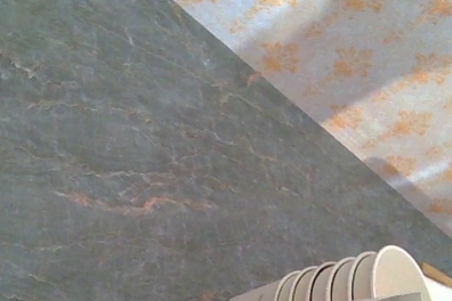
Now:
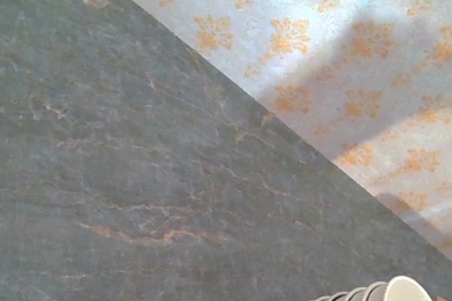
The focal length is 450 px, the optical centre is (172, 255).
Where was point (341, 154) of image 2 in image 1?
[330, 116]
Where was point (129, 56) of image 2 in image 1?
[105, 9]
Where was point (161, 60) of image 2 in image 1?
[140, 14]
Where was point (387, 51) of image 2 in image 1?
[380, 5]
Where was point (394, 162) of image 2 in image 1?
[383, 125]
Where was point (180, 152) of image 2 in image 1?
[162, 114]
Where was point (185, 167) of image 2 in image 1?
[167, 130]
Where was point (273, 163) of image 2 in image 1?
[259, 126]
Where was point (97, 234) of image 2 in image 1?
[74, 203]
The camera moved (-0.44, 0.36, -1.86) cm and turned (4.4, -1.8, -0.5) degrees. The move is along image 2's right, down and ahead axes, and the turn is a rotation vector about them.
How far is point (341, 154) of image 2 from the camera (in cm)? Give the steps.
Match in image 1: (330, 116)
Lens distortion: small
Corrected for the turn = (330, 116) rotated by (-4.4, 1.8, 0.5) degrees = (344, 153)
Parallax in x = 344 - 341 = 3 px, too small to triangulate
Estimated depth ~ 69.1 cm
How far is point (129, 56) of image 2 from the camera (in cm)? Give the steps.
Match in image 1: (105, 9)
Lens distortion: small
Corrected for the turn = (105, 9) rotated by (-4.4, 1.8, 0.5) degrees = (124, 53)
Parallax in x = 124 - 129 = -5 px, too small to triangulate
Estimated depth ~ 52.2 cm
